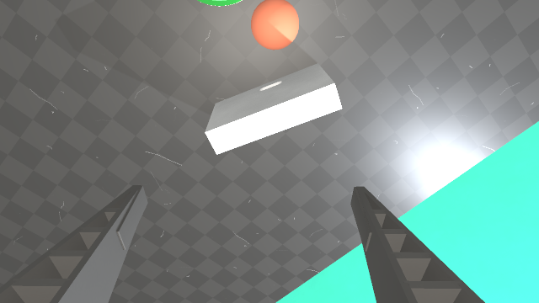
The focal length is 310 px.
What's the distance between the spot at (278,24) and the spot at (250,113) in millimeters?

76 mm

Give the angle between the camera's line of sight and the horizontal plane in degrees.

63 degrees

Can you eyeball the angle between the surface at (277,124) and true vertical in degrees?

90 degrees

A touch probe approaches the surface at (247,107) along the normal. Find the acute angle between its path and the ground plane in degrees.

0 degrees

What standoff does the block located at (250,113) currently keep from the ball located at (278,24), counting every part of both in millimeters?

31 mm

